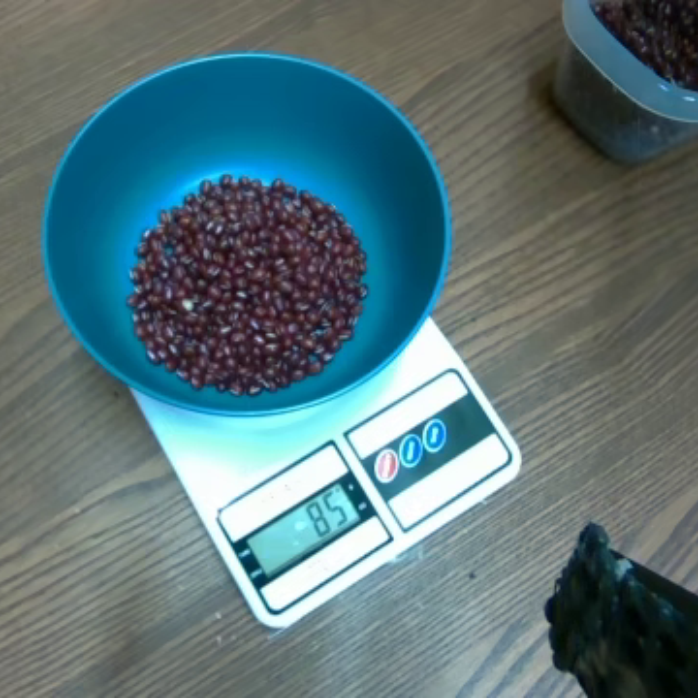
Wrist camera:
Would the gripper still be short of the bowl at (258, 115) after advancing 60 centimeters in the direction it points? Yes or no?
No
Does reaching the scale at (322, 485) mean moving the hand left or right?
Right
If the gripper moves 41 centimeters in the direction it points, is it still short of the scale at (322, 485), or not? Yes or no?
No
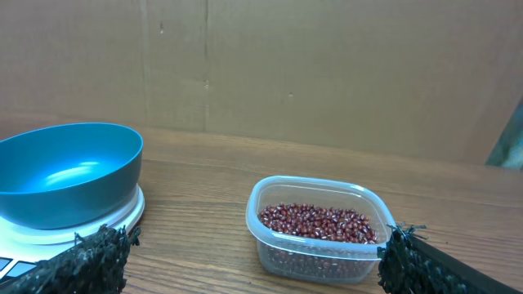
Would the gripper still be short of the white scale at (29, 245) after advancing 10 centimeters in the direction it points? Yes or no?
Yes
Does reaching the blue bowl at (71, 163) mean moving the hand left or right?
Left
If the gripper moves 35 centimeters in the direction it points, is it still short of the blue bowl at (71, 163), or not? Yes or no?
No
